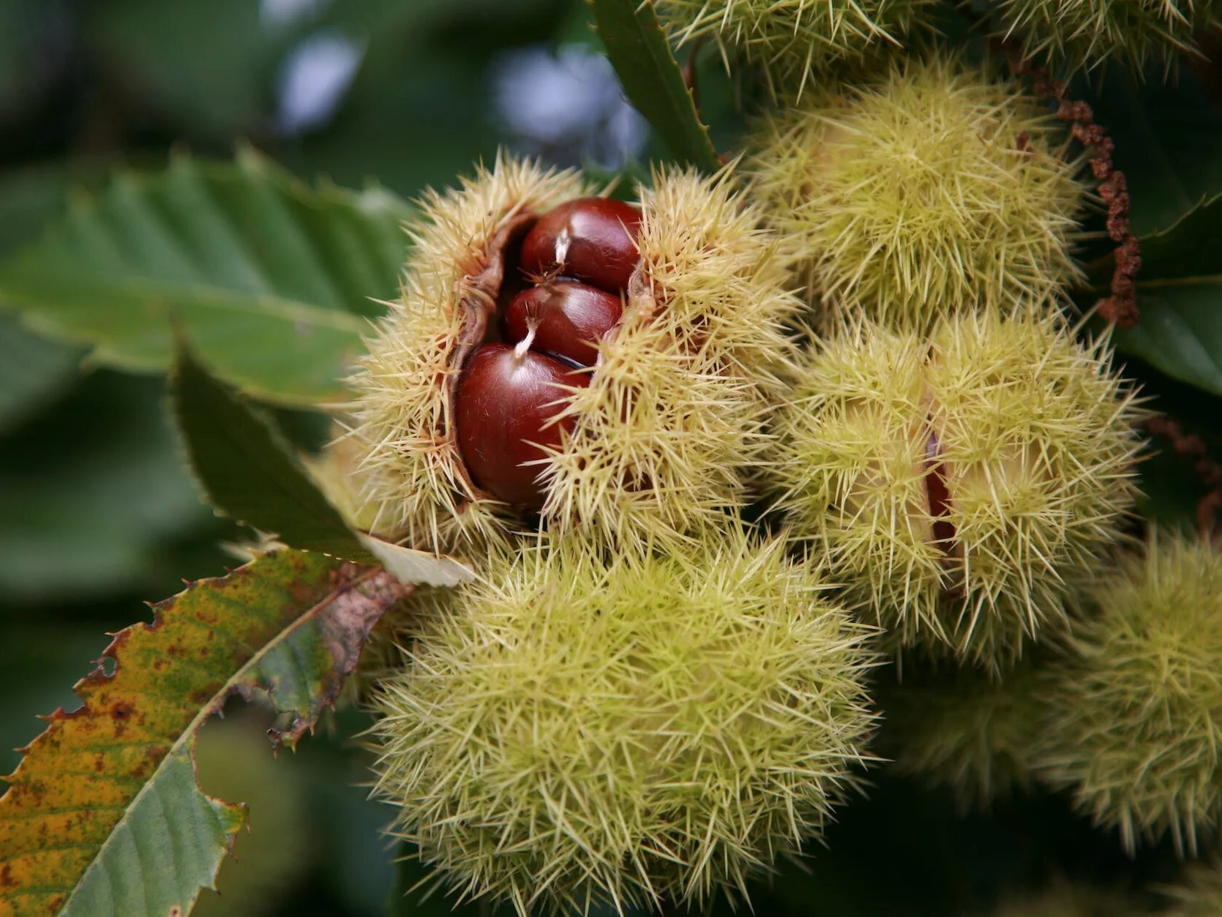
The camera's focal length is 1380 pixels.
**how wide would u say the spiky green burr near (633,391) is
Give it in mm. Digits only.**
66

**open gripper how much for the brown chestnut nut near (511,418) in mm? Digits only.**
24

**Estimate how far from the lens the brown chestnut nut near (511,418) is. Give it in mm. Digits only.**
215

